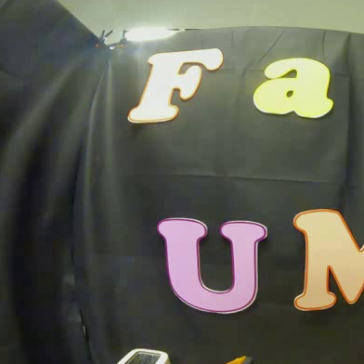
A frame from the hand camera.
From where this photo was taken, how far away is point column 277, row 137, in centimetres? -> about 72.3 centimetres
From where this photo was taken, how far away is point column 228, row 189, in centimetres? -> about 74.2 centimetres
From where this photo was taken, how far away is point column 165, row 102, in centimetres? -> about 84.4 centimetres
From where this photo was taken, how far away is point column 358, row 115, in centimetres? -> about 66.2 centimetres
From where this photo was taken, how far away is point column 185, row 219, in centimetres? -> about 76.4 centimetres
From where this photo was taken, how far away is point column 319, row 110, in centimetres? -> about 70.1 centimetres
